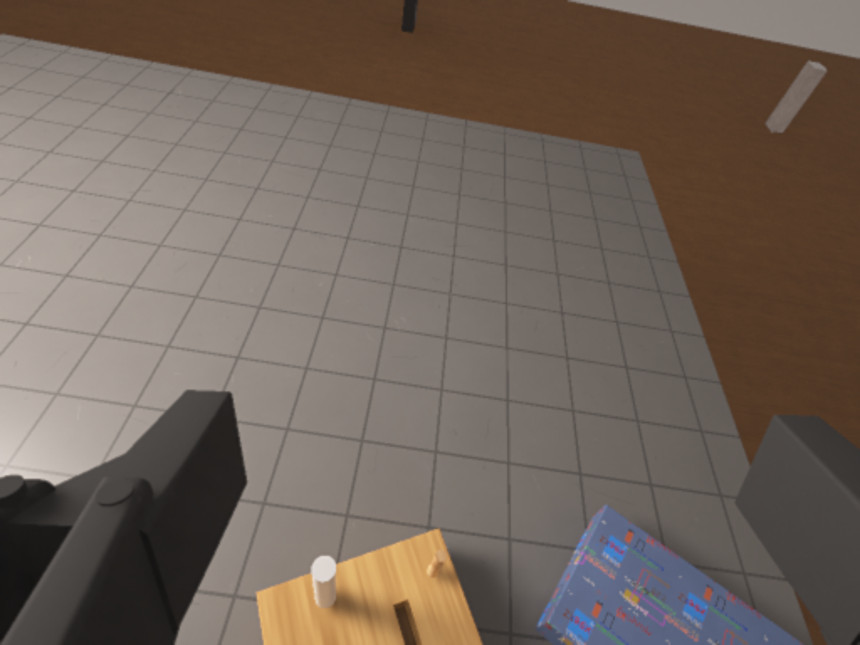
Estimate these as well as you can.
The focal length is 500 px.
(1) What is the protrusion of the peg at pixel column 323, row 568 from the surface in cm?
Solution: around 6 cm
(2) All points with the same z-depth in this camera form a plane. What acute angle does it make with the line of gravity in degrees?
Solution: around 49°
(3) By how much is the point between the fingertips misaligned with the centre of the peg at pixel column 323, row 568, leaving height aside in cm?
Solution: around 5 cm
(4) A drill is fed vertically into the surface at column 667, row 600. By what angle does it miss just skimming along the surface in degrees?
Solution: around 90°
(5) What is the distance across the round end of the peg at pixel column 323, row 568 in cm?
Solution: around 1 cm
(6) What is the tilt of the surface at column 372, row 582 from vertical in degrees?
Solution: around 90°
